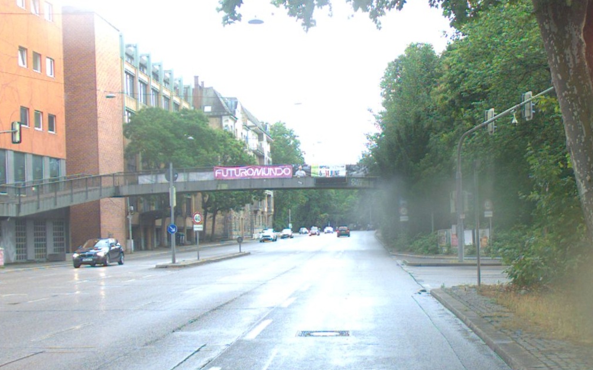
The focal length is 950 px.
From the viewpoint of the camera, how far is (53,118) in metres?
72.4

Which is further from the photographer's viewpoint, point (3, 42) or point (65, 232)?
point (65, 232)

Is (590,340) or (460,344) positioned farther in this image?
(460,344)

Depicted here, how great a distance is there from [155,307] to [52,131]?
177 feet

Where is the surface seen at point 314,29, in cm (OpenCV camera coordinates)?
(49, -400, 2595)

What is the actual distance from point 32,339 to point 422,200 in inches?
1918

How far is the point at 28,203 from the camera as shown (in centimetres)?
6026

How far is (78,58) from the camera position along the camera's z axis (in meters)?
79.7

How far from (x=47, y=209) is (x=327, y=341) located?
5225 cm

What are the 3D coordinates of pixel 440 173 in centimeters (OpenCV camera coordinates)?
(921, -75, 6072)

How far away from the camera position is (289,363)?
10986 millimetres

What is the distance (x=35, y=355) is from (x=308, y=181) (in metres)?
62.7

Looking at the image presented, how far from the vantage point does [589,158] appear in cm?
2198

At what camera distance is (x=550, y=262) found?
67.7ft

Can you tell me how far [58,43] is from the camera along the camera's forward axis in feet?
241

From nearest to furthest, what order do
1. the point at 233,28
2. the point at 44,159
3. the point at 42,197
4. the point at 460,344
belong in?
the point at 460,344 < the point at 233,28 < the point at 42,197 < the point at 44,159

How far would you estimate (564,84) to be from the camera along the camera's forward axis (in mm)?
22407

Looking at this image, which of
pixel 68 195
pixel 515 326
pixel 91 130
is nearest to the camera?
pixel 515 326

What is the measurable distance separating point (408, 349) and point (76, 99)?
70.5 meters

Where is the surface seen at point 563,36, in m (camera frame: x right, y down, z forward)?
(6.37, -3.39, 22.53)

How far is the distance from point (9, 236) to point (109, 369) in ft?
185

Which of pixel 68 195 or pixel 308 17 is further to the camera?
pixel 68 195

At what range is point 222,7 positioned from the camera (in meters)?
18.6
